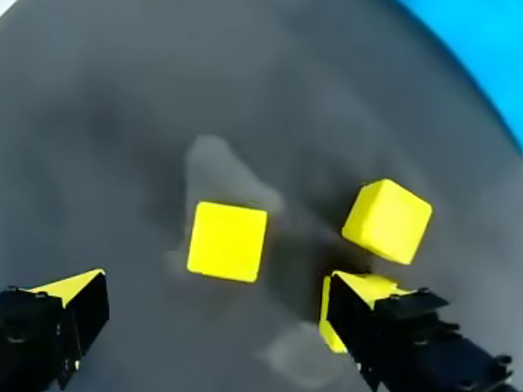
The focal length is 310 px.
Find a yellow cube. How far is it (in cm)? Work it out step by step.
Pixel: (226, 241)
Endpoints: (191, 235), (263, 247)
Apparent size = sqrt((263 - 191)^2 + (247 - 235)^2) = 73 px
Real size ≈ 3.1 cm
Depth = focal length * real size / apparent size = 310 * 3.1 / 73 = 13.2 cm
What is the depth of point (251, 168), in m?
0.162
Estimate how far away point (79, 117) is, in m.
0.177
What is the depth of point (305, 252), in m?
0.151
